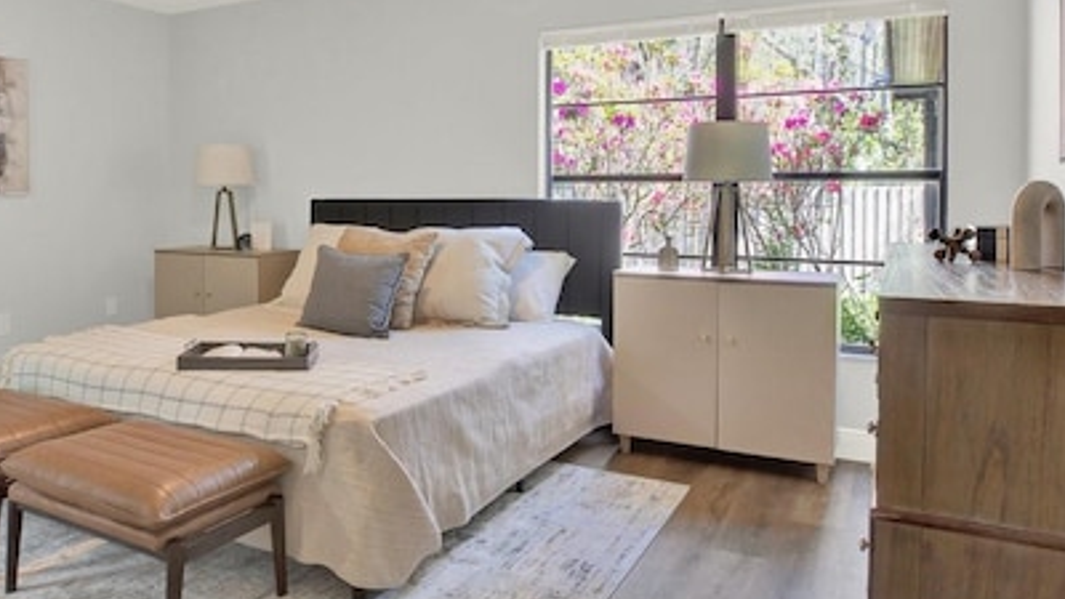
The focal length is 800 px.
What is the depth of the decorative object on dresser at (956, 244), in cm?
193.7
